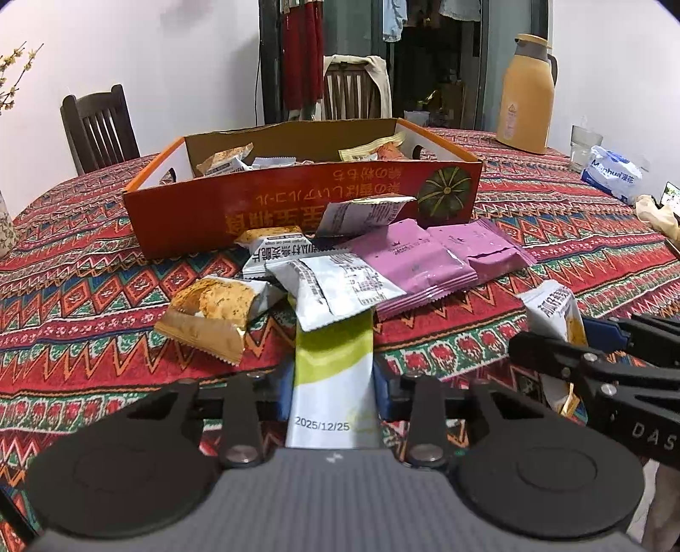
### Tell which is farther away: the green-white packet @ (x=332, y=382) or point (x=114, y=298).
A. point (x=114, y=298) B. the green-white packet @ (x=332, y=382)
A

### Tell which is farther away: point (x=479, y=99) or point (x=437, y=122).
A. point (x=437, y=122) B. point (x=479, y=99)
A

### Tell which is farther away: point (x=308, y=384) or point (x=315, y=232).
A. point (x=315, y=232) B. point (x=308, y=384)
A

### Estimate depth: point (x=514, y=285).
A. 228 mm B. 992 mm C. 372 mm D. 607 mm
A

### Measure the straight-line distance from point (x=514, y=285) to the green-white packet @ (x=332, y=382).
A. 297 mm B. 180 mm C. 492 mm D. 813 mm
B

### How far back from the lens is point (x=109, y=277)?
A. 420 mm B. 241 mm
B

